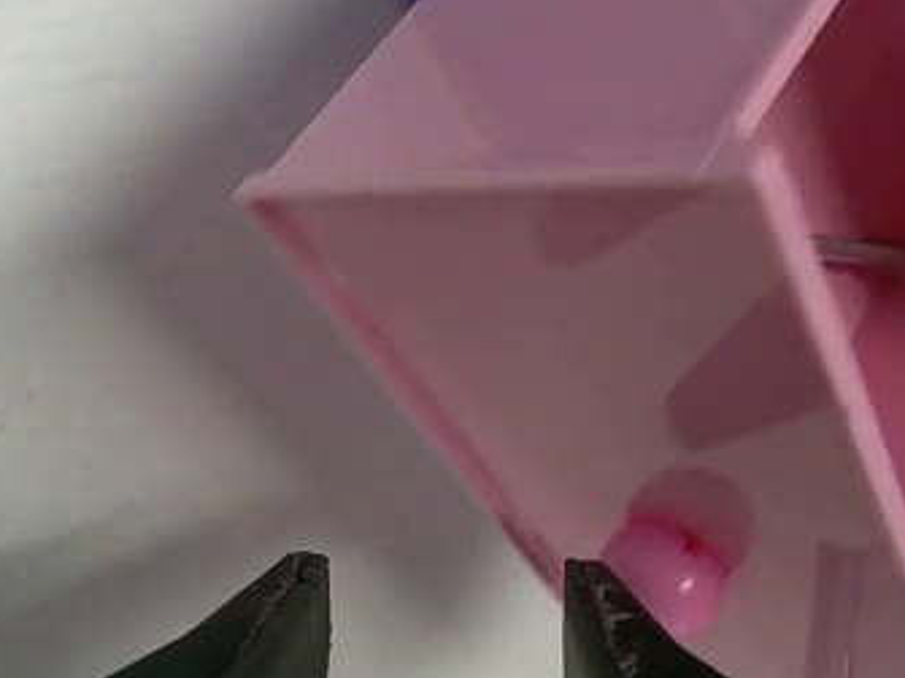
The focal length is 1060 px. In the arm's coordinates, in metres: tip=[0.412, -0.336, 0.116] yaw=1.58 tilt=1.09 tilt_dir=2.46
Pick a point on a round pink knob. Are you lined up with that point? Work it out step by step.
Round pink knob: at (674, 557)
Going straight down, the gripper lands at: (83, 503)
Offset right in the picture ≈ 0.024 m
Offset up in the picture ≈ 0.002 m
Picture right, in the arm's axes = (cos(yaw), sin(yaw)) = (cos(1.58), sin(1.58)) = (-0.009, 1.000)
Picture up, in the arm's axes = (-sin(yaw), cos(yaw)) = (-1.000, -0.009)
Move = offset right × picture right + offset up × picture up = 0.024 × (-0.009, 1.000) + 0.002 × (-1.000, -0.009) = (-0.002, 0.024) m
Target = tip + move = (0.412, -0.336) + (-0.002, 0.024) = (0.410, -0.312) m
Length of the move = √((-0.002)² + 0.024²) = 0.024 m
Lined up (within 0.02 m)? 0.024 ≥ 0.02, so no
